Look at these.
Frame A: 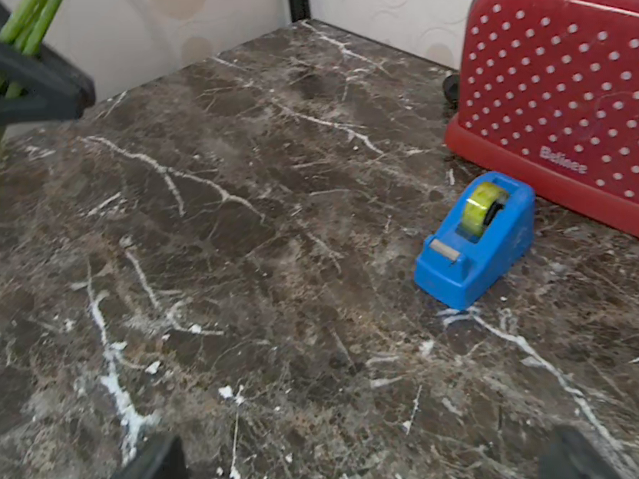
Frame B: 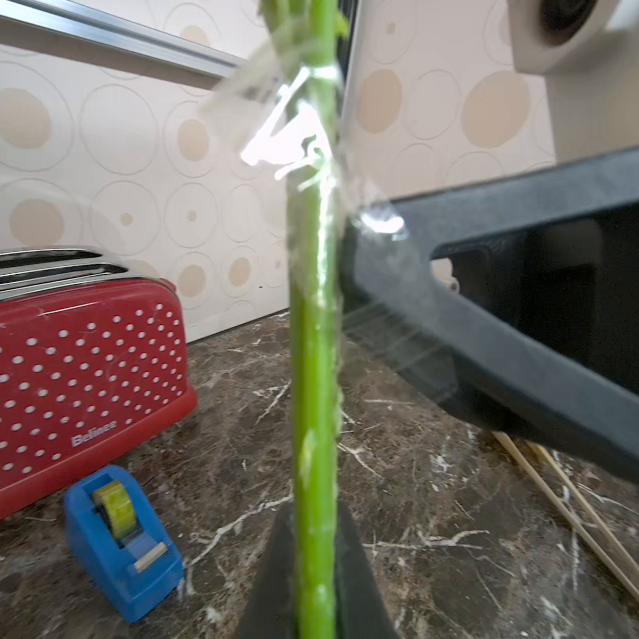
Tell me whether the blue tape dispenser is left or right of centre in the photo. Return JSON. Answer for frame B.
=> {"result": "left"}
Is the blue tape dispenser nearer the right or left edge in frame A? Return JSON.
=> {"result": "right"}
